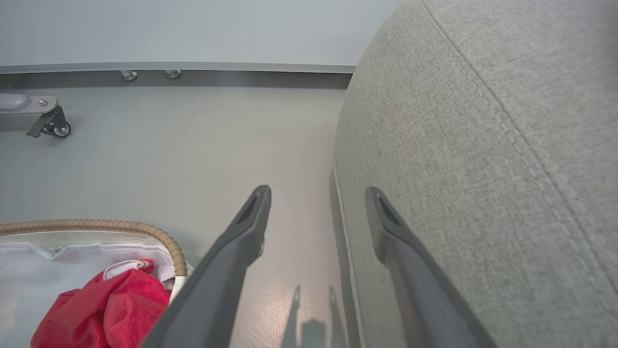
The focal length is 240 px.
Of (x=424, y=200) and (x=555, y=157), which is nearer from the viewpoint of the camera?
(x=555, y=157)

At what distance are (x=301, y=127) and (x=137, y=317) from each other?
16.78 inches

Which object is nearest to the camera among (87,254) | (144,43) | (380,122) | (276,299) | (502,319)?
(502,319)

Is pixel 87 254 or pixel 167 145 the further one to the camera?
pixel 167 145

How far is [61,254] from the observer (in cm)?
26.5

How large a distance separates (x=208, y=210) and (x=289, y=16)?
0.395 metres

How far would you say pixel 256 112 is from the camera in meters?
0.552

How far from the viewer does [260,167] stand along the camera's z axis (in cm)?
47.3

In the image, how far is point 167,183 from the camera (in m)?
0.443

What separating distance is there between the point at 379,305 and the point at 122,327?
21.3 centimetres

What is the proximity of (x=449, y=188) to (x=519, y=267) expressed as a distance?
0.046m

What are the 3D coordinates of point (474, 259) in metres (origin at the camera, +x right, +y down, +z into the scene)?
(0.078, 0.040, 0.109)

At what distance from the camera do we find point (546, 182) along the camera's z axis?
97 millimetres

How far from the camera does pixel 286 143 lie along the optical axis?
1.666ft

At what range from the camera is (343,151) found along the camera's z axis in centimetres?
28.8

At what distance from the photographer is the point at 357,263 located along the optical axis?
0.791 ft

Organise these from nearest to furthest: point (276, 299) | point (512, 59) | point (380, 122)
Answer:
point (512, 59) < point (380, 122) < point (276, 299)

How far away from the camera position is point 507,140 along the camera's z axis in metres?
0.112

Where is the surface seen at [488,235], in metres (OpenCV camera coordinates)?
(0.083, 0.029, 0.106)

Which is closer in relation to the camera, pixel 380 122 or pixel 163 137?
pixel 380 122

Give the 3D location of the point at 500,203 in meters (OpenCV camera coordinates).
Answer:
(0.088, 0.014, 0.106)

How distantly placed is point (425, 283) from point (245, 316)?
0.348 meters

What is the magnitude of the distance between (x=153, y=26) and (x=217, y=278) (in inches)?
22.32
